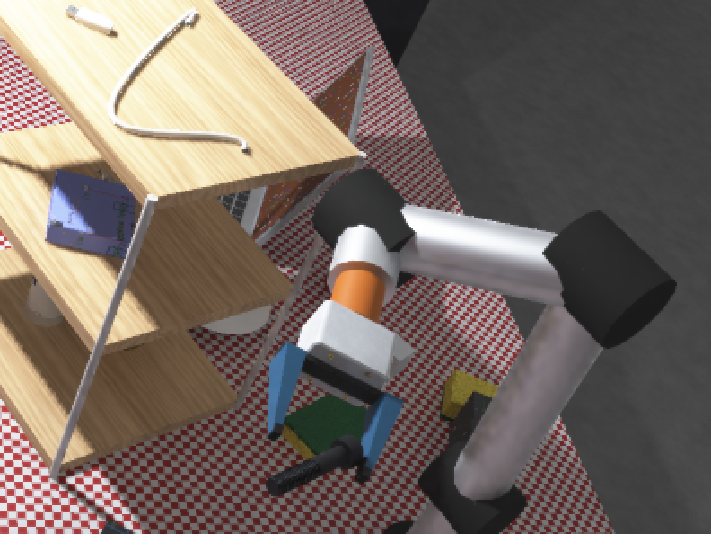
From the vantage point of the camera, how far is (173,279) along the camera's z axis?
1202mm

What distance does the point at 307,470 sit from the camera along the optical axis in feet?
2.804

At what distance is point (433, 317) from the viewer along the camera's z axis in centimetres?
167.4

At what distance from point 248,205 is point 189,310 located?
1.690 ft

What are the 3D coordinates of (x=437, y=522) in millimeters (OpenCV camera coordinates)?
(86, 268, 1219)

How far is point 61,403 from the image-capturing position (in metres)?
1.266

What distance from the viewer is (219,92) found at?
114.0 cm

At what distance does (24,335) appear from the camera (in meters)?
1.318

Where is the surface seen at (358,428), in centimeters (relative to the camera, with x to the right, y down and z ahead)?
(0.3, 19.7, 141.0)

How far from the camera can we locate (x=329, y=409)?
4.645 feet

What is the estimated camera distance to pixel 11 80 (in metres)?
1.694

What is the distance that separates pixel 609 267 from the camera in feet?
3.096

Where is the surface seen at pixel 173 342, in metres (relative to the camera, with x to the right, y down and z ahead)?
(-0.222, 0.092, 1.405)
